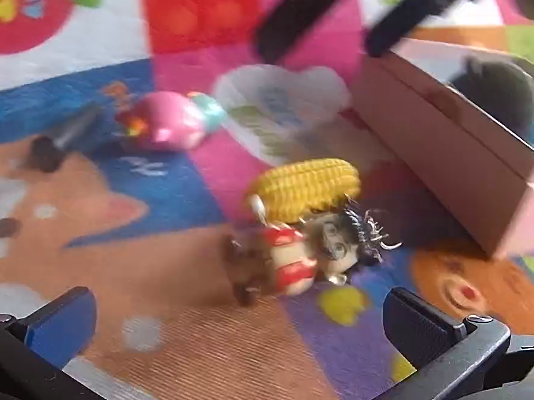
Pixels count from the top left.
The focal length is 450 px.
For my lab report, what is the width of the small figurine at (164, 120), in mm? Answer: 38
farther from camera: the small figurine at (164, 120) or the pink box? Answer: small figurine
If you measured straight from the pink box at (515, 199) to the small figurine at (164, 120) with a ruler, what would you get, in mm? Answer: 205
